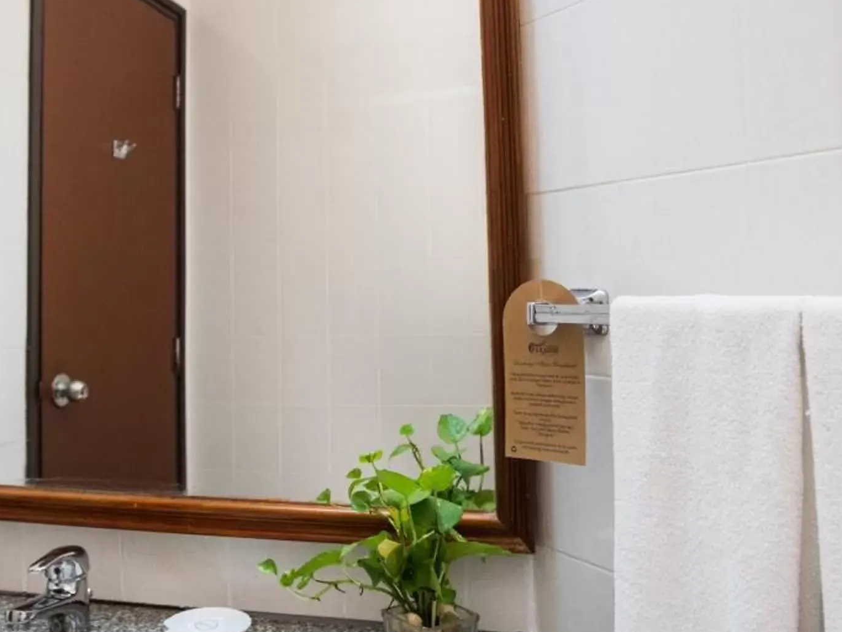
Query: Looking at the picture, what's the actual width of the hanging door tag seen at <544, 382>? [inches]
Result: Edge to edge, the hanging door tag seen at <544, 382> spans 3.1 in.
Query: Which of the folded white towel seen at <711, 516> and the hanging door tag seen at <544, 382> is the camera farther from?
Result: Measured from the camera, the farther of the folded white towel seen at <711, 516> and the hanging door tag seen at <544, 382> is the hanging door tag.
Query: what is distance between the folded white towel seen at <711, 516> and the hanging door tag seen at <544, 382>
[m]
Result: The direct distance between the folded white towel seen at <711, 516> and the hanging door tag seen at <544, 382> works out to 0.226 m.
